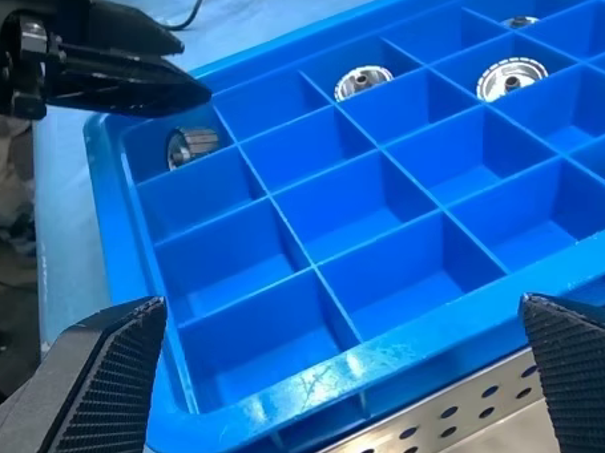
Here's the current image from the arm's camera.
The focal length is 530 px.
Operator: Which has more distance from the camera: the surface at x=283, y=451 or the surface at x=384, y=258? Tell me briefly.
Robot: The surface at x=384, y=258.
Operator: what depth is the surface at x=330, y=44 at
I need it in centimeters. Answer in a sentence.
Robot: I'd say 32.8 cm.
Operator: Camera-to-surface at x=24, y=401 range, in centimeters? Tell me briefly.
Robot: Around 6.1 cm.
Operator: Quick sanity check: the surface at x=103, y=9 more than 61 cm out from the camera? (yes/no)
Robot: No
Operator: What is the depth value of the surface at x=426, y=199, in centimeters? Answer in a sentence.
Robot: The depth is 22.7 cm.
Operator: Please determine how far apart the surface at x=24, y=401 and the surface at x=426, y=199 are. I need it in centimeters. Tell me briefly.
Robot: 19.0 cm or so.
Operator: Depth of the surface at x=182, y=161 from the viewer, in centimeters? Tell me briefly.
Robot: About 29.6 cm.
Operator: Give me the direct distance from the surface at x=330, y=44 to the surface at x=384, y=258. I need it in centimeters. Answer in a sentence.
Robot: The distance is about 16.8 cm.
